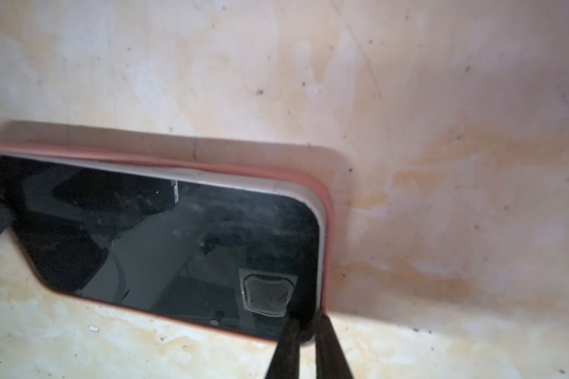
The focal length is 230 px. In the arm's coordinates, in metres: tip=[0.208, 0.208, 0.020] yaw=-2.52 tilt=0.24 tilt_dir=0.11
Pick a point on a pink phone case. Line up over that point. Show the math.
Pink phone case: pixel (326, 216)
Spot straight below the gripper: (310, 312)
Gap right in the picture ≈ 0.007 m
Gap up in the picture ≈ 0.047 m
Picture right, in the arm's axes = (cos(yaw), sin(yaw)) = (cos(-2.52), sin(-2.52)) = (-0.813, -0.582)
Picture up, in the arm's axes = (-sin(yaw), cos(yaw)) = (0.582, -0.813)
Move = gap right × picture right + gap up × picture up = 0.007 × (-0.813, -0.582) + 0.047 × (0.582, -0.813) = (0.022, -0.042) m
Goal = tip + move = (0.208, 0.208) + (0.022, -0.042) = (0.230, 0.166) m
Distance to move = √(0.022² + (-0.042)²) = 0.047 m
Lined up already (within 0.02 m)? 0.047 ≥ 0.02, so no
